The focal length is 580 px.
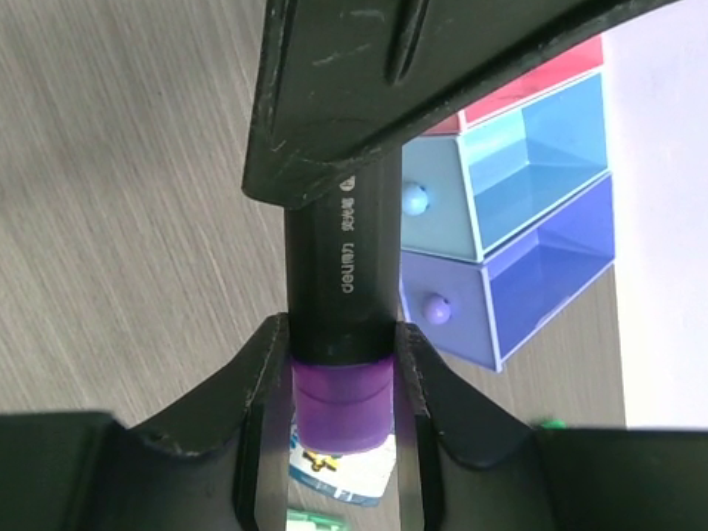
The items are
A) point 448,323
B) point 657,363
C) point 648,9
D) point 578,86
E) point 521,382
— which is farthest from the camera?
point 657,363

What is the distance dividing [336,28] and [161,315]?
0.230 metres

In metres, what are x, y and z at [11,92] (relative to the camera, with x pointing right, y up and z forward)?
(-0.142, 0.071, 0.237)

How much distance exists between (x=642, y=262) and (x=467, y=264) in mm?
347

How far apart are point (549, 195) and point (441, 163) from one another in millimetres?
118

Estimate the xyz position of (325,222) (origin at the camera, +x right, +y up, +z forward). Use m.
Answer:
(-0.006, 0.009, 0.128)

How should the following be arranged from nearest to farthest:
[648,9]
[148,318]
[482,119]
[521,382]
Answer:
[648,9] < [148,318] < [482,119] < [521,382]

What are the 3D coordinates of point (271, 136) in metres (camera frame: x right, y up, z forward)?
(-0.015, 0.024, 0.108)

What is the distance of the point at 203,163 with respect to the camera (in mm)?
296

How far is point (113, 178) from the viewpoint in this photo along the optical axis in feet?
0.880

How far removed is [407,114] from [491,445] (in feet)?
0.245

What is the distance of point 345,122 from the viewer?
105mm

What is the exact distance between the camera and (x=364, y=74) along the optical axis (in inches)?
3.87

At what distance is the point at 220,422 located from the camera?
0.080m

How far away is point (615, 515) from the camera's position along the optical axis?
0.102 feet

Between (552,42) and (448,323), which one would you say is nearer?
(552,42)

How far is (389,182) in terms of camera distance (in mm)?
128

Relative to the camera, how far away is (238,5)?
0.295 metres

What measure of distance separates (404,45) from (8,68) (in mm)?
210

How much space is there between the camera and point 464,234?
332 millimetres

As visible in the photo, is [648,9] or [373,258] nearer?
[648,9]

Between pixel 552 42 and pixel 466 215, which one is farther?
pixel 466 215

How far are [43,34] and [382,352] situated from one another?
0.207 m
